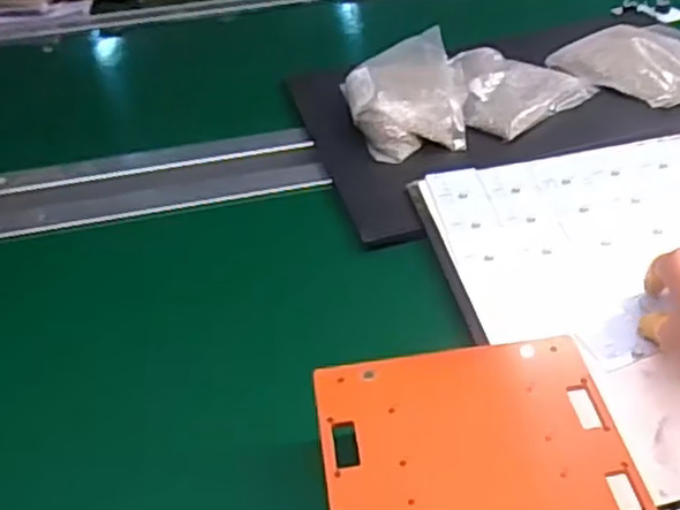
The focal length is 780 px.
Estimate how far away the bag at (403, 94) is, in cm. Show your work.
Edges: (406, 38), (461, 150)
True size ≈ 13.0 cm
Apparent size = √((461 - 406)² + (150 - 38)²) = 125 px
Distance from the camera = focal length · true size / apparent size = 780 · 13.0 / 125 = 81.1 cm
